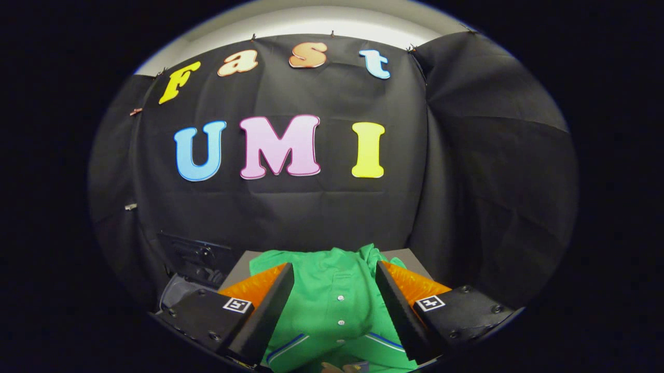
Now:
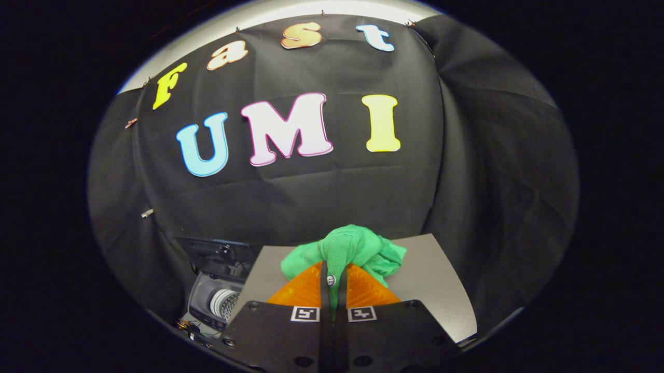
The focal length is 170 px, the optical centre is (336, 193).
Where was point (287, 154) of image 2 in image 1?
[276, 171]
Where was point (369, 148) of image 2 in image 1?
[354, 173]
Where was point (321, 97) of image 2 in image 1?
[316, 120]
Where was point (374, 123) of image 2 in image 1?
[361, 149]
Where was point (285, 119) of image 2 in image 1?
[279, 137]
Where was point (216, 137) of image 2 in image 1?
[212, 144]
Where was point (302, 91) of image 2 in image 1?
[299, 112]
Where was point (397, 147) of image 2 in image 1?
[380, 174]
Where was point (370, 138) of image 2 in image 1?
[356, 163]
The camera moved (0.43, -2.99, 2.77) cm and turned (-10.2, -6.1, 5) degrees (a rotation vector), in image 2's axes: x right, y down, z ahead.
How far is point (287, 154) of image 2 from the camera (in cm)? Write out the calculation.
In image 1: (276, 171)
Lens distortion: too large to triangulate
Depth ≈ 68.2 cm
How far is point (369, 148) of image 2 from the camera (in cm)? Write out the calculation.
In image 1: (354, 173)
Lens distortion: too large to triangulate
Depth ≈ 71.9 cm
